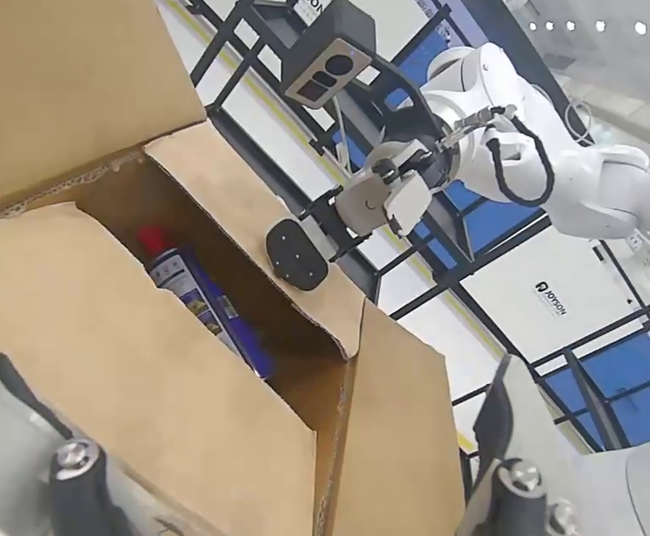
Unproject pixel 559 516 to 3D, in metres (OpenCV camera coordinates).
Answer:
(0.047, 0.048, 0.074)

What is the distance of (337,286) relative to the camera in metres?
0.400

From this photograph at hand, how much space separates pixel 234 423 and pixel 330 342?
0.588 ft

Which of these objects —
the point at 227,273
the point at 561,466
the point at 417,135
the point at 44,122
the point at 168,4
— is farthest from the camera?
the point at 168,4

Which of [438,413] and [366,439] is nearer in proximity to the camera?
[366,439]

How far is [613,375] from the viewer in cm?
351.8

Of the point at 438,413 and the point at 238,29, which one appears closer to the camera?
the point at 438,413

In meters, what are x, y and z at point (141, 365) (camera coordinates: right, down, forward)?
(-0.089, 0.046, 0.188)

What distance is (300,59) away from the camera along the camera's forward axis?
30.1 cm

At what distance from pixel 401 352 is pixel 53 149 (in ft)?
1.062

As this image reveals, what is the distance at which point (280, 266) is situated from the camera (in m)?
0.329

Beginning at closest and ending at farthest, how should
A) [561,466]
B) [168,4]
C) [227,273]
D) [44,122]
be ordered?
[561,466] < [44,122] < [227,273] < [168,4]

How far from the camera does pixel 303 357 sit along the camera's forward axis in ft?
1.294

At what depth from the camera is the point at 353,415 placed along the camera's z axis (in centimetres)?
27.7

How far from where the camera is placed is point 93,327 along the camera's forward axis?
0.182m

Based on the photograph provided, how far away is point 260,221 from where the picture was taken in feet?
1.146

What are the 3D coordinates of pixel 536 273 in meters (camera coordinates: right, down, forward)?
(1.646, 0.048, 3.267)

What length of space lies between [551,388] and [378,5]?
325.0cm

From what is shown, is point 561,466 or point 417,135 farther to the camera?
point 417,135

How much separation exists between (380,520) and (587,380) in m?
1.633

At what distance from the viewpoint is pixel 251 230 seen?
0.328 m

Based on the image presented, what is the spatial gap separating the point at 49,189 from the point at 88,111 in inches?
2.49

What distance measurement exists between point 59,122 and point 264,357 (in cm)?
25.1
